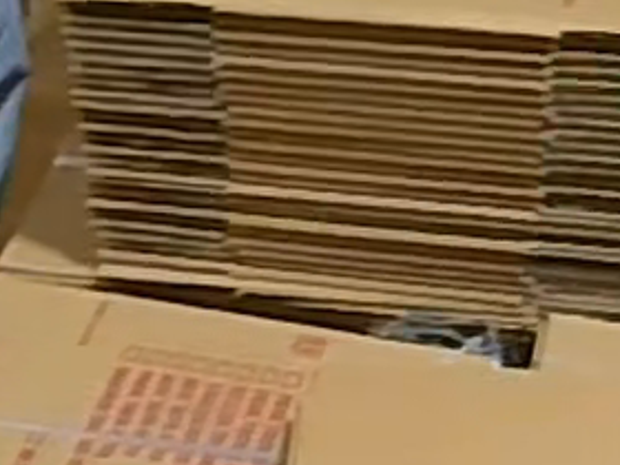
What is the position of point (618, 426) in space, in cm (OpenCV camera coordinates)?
(13.9, 8.8, 65.7)

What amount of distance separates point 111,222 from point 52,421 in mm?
112

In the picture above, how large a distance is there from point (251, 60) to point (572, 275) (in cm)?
20.2

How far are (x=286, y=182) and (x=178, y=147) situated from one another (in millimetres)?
58

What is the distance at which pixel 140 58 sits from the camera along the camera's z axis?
0.73m

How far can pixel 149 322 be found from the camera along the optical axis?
82.2 centimetres

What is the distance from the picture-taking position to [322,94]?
729 mm

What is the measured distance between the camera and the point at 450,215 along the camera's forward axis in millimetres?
768

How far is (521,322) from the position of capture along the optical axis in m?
0.79

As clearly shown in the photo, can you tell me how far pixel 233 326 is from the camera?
81.1cm

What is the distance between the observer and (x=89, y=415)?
78.2 centimetres

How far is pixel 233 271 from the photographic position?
32.47 inches

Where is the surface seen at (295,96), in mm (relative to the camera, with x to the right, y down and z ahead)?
(-6, -67, 734)

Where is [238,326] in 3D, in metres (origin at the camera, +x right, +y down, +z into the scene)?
(-0.038, 0.051, 0.811)

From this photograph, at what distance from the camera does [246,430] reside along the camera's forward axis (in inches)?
29.97
